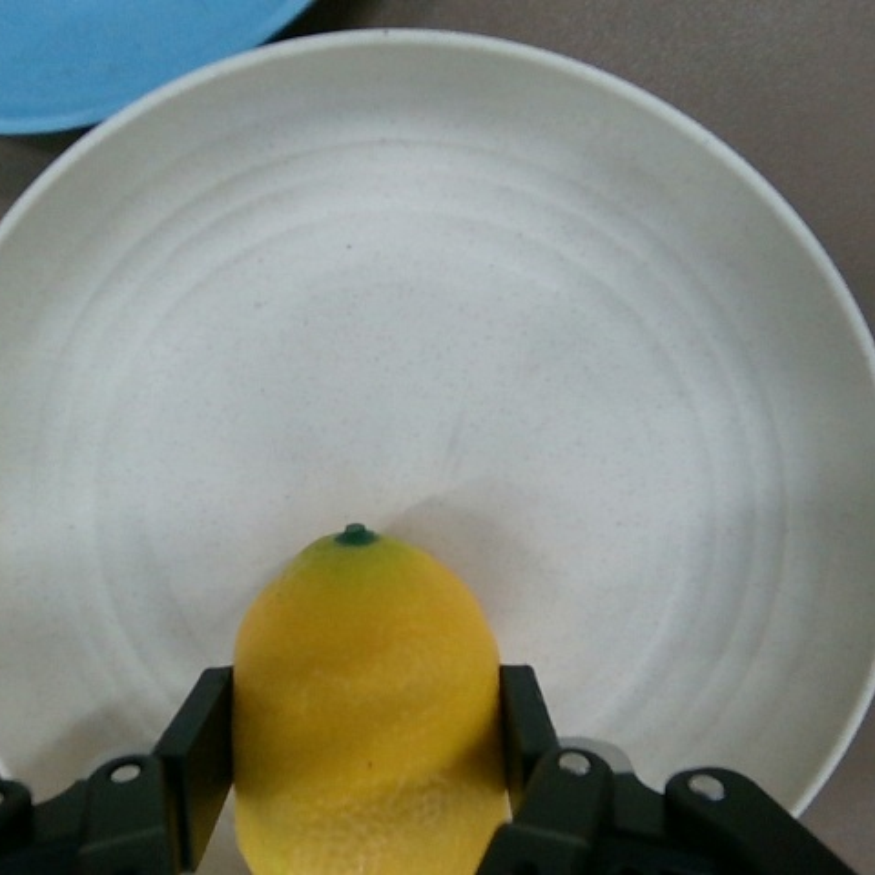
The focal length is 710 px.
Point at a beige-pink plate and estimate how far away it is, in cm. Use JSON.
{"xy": [556, 365], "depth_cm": 16.9}
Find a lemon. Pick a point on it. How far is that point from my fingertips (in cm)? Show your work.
Where the fingertips would meet: at (368, 697), depth ≈ 16.4 cm
Lemon: at (361, 704), depth ≈ 12.8 cm
Ahead = object depth - fingertip depth = 12.8 - 16.4 = -3.6 cm
Right of the fingertips ≈ 0.1 cm
Down from the fingertips ≈ -1.2 cm
Distance = sqrt(ahead^2 + right^2 + down^2) = sqrt((-3.6)^2 + 0.1^2 + (-1.2)^2) = 3.8 cm
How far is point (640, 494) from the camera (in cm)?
17.1
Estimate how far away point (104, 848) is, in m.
0.09
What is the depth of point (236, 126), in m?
0.14
